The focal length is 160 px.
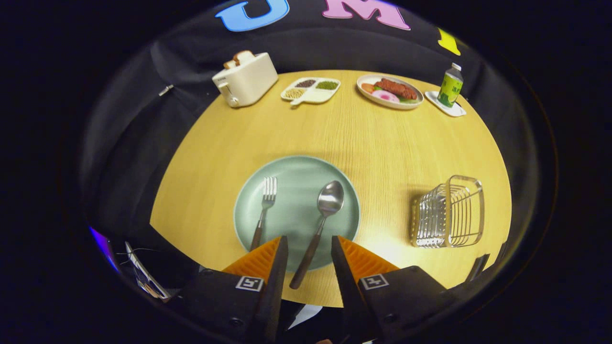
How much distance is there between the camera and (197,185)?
32.6cm

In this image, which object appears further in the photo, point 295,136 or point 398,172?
point 295,136

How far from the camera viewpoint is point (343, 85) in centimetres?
40.8

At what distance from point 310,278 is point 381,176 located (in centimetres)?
23.3

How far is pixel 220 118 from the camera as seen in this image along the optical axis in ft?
1.49

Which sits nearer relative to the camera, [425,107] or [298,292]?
[298,292]

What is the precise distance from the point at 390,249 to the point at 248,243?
8.86 inches

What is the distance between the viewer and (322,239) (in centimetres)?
22.0

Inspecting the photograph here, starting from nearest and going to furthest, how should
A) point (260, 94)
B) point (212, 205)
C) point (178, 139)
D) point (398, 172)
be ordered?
point (398, 172) → point (212, 205) → point (260, 94) → point (178, 139)

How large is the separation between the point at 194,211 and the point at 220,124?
1.069 ft

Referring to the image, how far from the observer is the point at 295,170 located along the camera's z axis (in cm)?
28.0

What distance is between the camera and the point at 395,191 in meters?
0.24

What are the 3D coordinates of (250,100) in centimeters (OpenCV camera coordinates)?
(-19.1, -28.8, 41.9)

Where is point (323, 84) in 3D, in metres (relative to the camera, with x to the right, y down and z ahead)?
(0.043, -0.334, 0.406)

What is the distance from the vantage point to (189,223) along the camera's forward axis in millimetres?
280

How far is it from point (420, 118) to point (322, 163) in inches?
11.74

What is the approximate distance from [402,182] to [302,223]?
0.19 meters

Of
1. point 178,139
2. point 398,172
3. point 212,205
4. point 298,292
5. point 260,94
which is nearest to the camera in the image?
point 298,292

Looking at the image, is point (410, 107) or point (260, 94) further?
point (260, 94)

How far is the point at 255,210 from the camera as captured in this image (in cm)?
25.7

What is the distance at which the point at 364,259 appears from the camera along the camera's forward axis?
0.322ft

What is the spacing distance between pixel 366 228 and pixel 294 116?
33.4cm

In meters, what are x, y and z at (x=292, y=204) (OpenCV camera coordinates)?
(-0.028, 0.051, 0.256)
